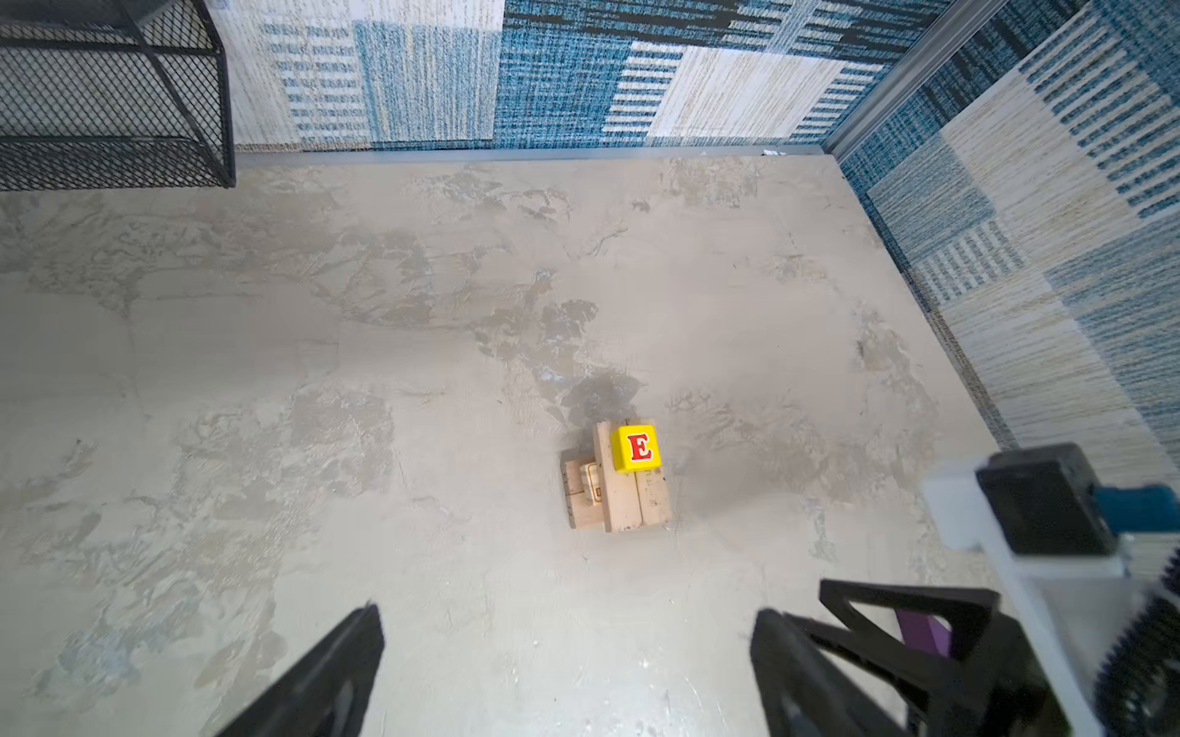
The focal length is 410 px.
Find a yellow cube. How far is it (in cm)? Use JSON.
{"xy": [633, 441], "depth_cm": 30.1}
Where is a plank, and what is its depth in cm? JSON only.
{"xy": [620, 492], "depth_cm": 30.4}
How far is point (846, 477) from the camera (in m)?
0.433
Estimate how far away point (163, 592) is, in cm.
26.5
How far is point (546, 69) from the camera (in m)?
0.436
